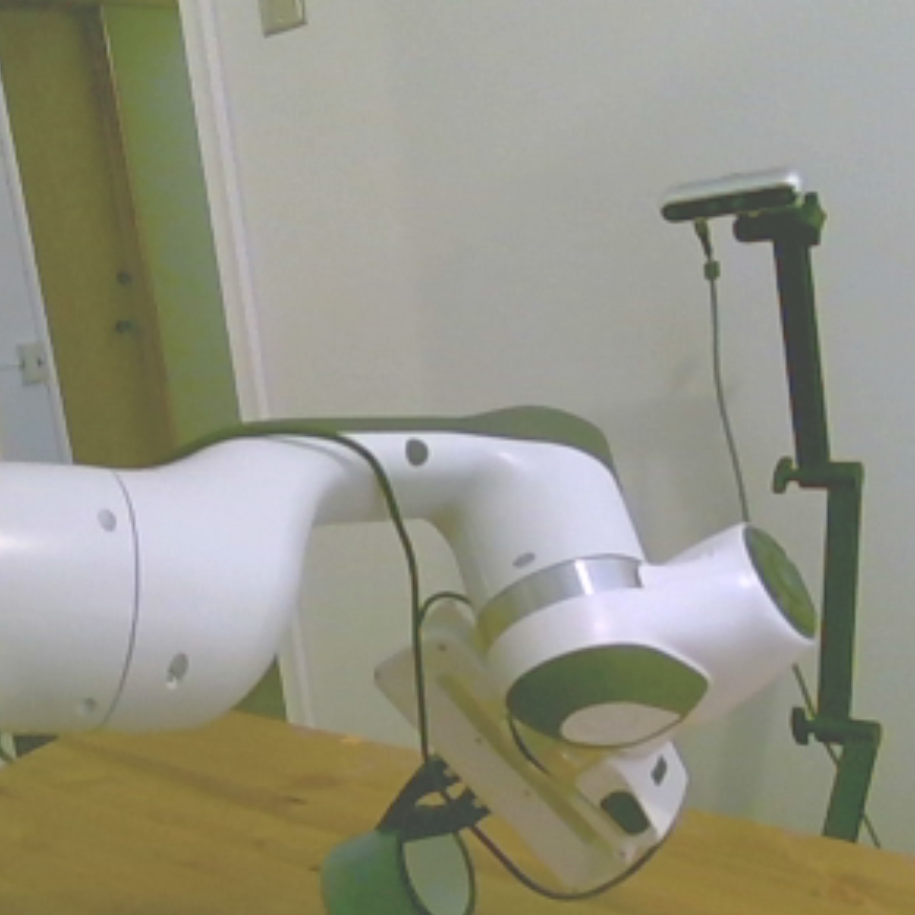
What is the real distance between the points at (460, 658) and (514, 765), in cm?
7.7
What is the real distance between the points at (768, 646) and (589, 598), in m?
0.101
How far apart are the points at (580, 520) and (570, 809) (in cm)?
22.4
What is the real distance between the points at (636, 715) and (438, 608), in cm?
18.1
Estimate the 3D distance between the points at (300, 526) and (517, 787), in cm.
32.2
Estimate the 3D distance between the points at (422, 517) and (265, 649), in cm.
19.6
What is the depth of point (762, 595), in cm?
60.5
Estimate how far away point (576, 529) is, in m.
0.608
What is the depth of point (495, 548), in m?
0.616
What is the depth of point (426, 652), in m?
0.755
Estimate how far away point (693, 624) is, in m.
0.599
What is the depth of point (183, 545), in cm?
45.7
